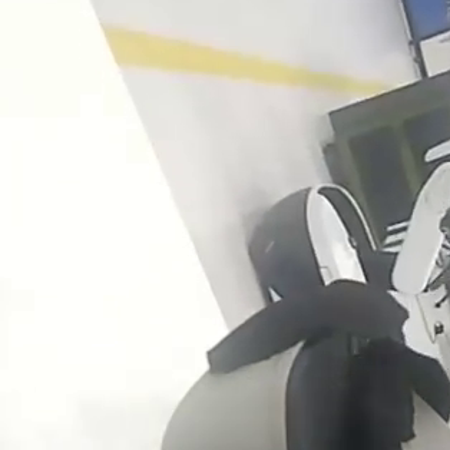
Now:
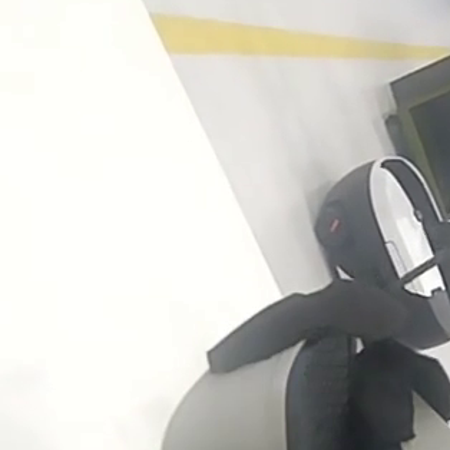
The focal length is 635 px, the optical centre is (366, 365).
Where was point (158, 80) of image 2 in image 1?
[108, 89]
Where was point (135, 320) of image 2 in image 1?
[75, 325]
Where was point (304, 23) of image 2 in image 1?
[247, 47]
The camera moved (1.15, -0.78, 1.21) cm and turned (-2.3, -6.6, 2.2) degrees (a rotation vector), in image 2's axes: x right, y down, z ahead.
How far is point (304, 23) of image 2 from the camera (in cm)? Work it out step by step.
In image 1: (247, 47)
Lens distortion: small
Corrected for the turn = (247, 47) rotated by (2.3, 6.6, -2.2) degrees = (307, 23)
Shift in x = 307 - 304 = 3 px, too small to triangulate
Depth by eye ≈ 260.2 cm
